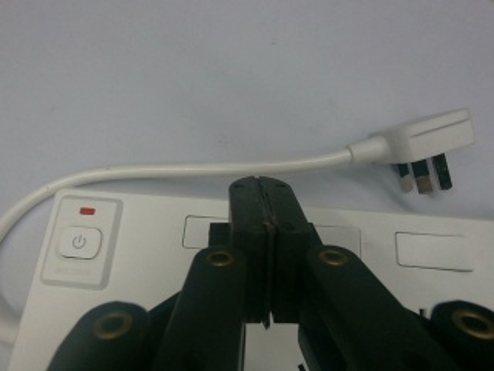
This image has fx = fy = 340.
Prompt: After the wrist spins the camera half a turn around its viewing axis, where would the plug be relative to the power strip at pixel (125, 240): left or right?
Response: Left.

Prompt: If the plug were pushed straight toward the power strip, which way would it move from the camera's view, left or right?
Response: Left.

